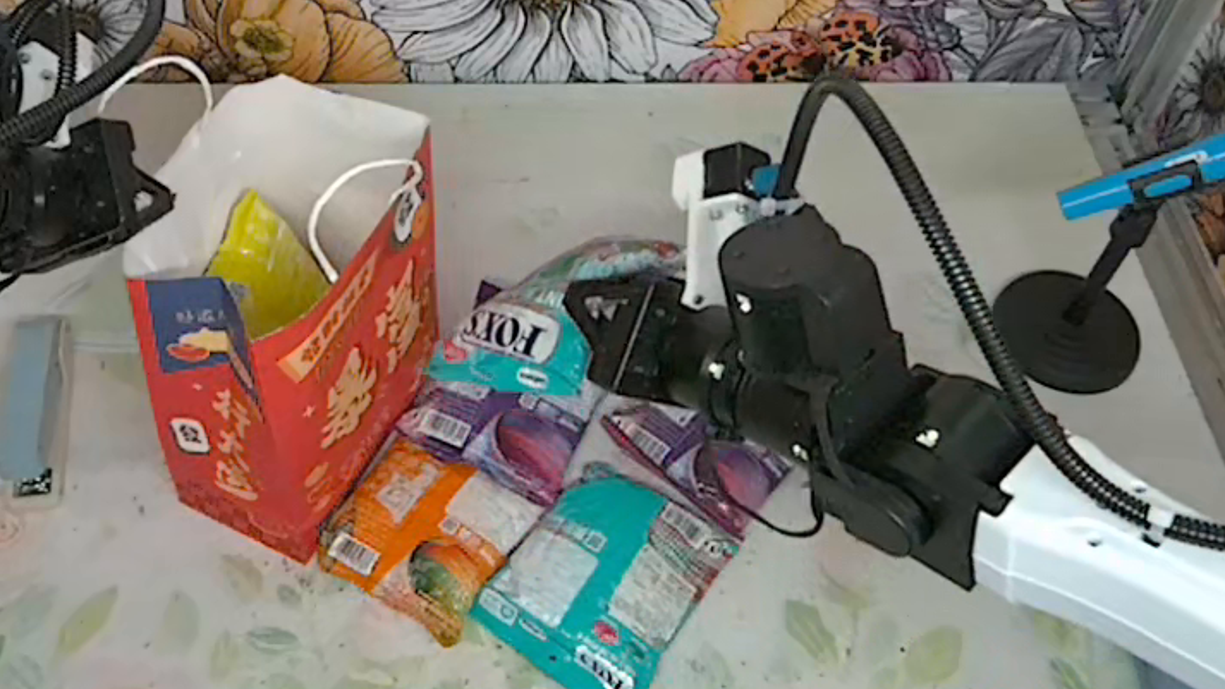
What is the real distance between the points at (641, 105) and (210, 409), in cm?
56.0
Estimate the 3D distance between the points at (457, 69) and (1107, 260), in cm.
59.5
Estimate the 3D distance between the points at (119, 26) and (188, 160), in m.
0.419
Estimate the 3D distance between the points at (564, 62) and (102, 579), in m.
0.630
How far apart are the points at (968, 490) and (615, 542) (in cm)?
39.9
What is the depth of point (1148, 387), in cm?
104.1
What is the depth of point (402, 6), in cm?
119.6
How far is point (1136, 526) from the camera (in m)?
0.515
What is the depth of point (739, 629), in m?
0.911
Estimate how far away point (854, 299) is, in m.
0.576
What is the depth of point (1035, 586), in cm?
54.0
